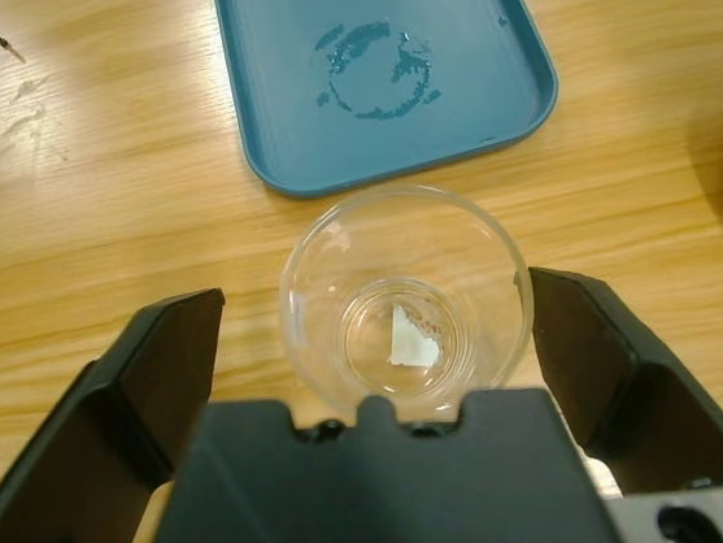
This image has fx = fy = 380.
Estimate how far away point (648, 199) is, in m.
0.20
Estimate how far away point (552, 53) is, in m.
0.22
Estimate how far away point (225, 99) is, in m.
0.23
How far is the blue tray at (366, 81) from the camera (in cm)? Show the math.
True size ~ 17.7 cm
Opposite edges: (232, 88), (556, 88)
Size in pixels = 556 - 232 = 324 px
Depth = focal length * true size / size in pixels = 380 * 17.7 / 324 = 20.8 cm
